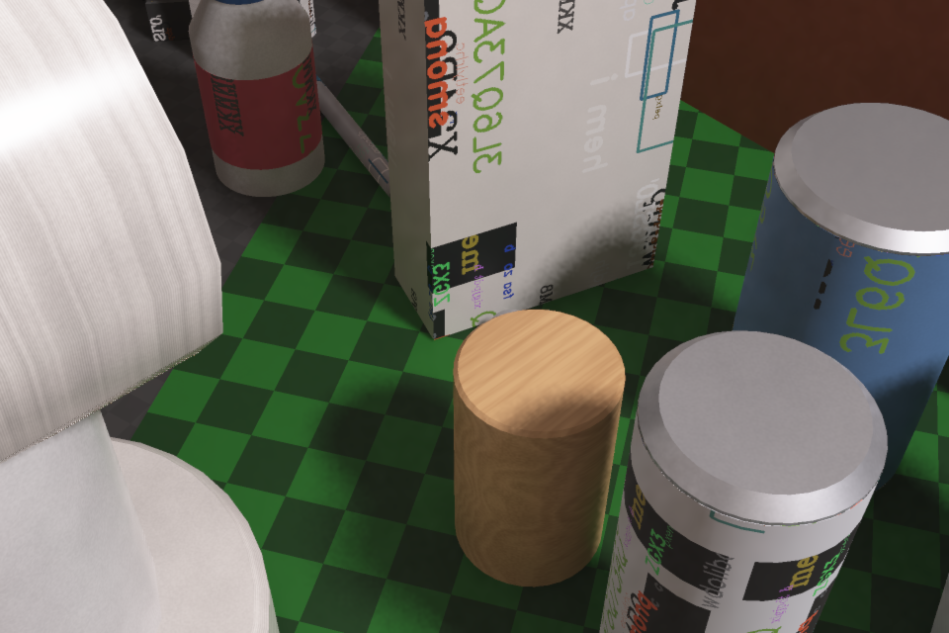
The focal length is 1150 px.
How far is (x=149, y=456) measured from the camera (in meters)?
0.358

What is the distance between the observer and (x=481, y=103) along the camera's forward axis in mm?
372

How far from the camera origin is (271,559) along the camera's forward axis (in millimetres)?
373

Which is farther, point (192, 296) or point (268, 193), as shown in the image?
point (268, 193)

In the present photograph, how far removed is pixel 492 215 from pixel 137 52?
0.264 meters

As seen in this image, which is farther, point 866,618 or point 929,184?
point 866,618

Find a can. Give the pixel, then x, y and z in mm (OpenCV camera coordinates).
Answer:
[859,253], at (103, -17, 308)

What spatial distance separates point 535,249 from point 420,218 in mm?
49

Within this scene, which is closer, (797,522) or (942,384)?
(797,522)

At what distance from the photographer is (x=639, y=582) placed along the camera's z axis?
10.62 inches

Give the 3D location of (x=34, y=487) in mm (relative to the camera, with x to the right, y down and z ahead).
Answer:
(-91, 35, 238)

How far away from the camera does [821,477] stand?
232 mm

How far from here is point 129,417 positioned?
16.33 inches

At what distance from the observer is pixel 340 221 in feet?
1.606

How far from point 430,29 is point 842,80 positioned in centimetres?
21.2

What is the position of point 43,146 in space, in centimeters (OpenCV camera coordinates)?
(-7.1, -2.8, 19.0)

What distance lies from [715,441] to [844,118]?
143 mm

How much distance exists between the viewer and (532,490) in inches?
12.91
